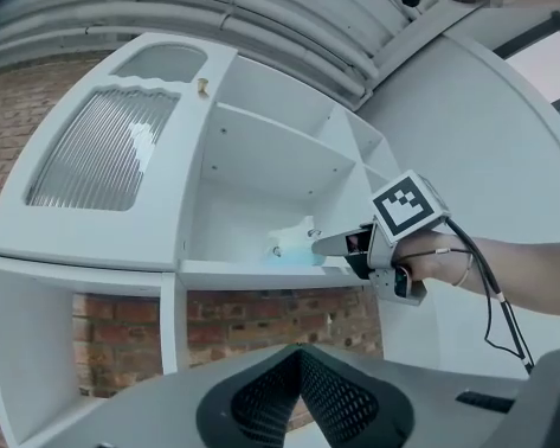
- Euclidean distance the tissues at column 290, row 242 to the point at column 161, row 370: 45 centimeters
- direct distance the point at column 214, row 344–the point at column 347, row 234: 44 centimeters
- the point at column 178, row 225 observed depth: 19 centimeters
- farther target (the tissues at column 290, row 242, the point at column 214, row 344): The point at column 214, row 344
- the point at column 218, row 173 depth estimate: 50 centimeters
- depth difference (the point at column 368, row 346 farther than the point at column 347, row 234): 37 centimeters
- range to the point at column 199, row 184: 50 centimeters
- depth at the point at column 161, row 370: 32 centimeters
